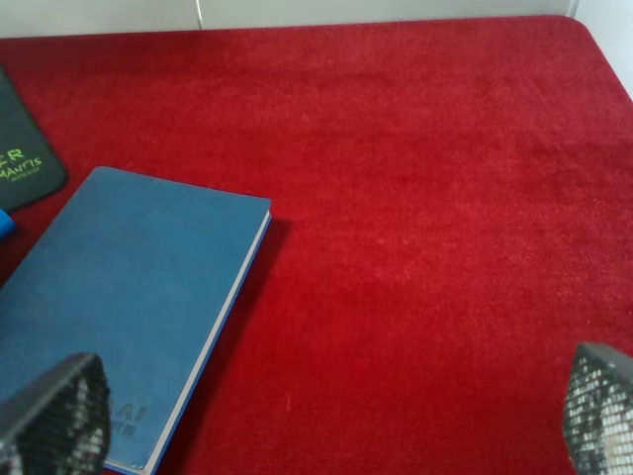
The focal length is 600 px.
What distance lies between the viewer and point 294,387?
38.8 cm

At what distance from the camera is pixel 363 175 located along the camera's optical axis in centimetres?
51.0

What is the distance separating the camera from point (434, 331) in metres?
0.412

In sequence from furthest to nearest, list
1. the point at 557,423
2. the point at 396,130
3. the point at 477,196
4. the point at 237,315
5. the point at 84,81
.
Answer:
1. the point at 84,81
2. the point at 396,130
3. the point at 477,196
4. the point at 237,315
5. the point at 557,423

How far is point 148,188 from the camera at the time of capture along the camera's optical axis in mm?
478

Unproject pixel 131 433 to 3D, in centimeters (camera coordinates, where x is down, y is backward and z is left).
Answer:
(11.3, -35.2, 10.8)

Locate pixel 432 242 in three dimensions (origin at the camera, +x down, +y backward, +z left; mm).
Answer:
(4, -462, -87)

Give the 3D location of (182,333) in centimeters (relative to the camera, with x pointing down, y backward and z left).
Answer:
(6.2, -39.3, 8.9)

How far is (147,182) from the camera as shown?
0.483 meters

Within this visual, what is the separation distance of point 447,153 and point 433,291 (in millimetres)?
148

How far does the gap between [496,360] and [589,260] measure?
11.7 centimetres

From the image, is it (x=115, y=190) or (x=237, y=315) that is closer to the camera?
(x=237, y=315)

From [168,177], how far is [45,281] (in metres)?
0.136

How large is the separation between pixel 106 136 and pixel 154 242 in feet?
0.520

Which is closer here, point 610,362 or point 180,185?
point 610,362

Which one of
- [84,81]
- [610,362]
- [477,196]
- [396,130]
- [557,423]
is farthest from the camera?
[84,81]

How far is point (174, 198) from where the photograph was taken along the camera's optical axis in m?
0.471

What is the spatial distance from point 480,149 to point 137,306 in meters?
0.314

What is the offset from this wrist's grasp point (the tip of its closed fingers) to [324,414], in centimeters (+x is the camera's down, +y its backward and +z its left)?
(8.0, -25.6, -0.1)

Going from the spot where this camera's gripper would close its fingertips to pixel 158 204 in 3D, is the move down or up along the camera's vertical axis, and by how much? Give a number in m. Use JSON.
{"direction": "up", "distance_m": 0.056}

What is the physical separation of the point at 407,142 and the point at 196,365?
0.907ft

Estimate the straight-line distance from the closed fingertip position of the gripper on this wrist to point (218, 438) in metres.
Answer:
0.271

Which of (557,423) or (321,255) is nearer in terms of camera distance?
(557,423)

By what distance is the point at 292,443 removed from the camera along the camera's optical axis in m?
0.365

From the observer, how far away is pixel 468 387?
386mm

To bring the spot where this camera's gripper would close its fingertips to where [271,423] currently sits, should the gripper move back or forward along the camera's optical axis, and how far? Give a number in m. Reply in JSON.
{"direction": "forward", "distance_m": 0.253}

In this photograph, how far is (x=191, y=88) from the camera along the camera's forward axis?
592 millimetres
